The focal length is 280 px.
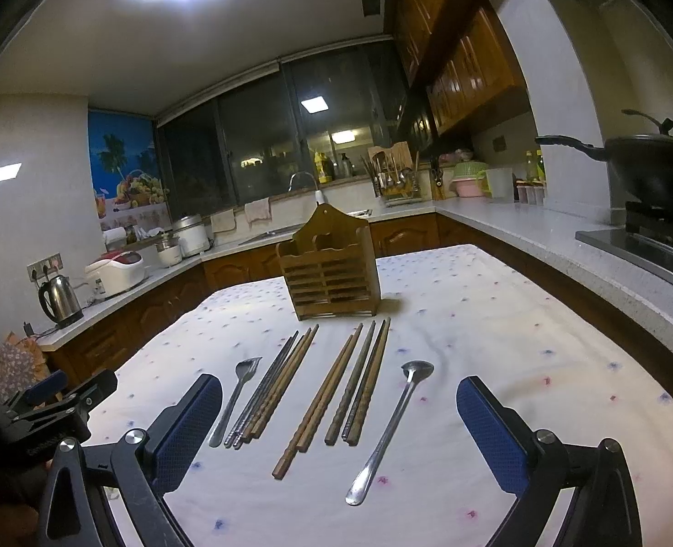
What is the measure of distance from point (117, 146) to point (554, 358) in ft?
8.812

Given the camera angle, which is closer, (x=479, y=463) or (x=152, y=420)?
(x=479, y=463)

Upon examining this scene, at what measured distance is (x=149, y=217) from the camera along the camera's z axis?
197.1cm

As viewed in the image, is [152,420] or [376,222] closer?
[152,420]

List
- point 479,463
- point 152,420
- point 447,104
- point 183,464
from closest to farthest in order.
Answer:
point 183,464 → point 479,463 → point 152,420 → point 447,104

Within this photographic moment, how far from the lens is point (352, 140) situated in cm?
198.3

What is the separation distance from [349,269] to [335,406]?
8.73 inches

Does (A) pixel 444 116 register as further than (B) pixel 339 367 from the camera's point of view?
Yes

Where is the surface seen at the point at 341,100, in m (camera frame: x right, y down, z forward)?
(0.035, -1.359, 1.915)

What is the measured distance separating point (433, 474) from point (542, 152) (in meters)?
1.011

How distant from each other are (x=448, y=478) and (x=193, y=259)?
6.078 feet

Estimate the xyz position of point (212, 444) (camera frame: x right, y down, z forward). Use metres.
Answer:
(-0.123, 0.166, 0.221)

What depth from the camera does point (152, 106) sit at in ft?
5.943

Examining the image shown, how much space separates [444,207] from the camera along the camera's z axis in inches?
49.01

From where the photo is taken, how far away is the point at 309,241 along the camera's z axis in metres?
0.495

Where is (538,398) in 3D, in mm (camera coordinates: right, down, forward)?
(178, 105, 181)

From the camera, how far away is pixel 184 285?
4.763ft

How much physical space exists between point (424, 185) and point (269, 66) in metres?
1.614

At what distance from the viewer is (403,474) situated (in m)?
0.160

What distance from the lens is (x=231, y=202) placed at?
2240 mm

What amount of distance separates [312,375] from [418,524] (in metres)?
0.217

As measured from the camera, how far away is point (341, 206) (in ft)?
6.364

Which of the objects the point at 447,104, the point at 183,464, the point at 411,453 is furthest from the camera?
the point at 447,104
